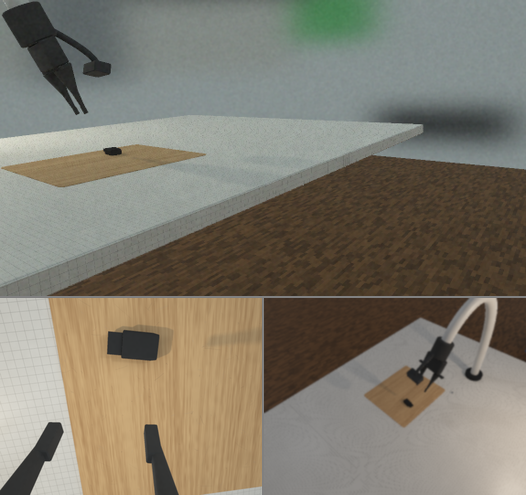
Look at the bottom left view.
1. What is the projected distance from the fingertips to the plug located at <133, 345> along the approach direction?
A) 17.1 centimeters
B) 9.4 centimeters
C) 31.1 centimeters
B) 9.4 centimeters
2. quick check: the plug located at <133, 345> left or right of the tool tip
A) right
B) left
A) right
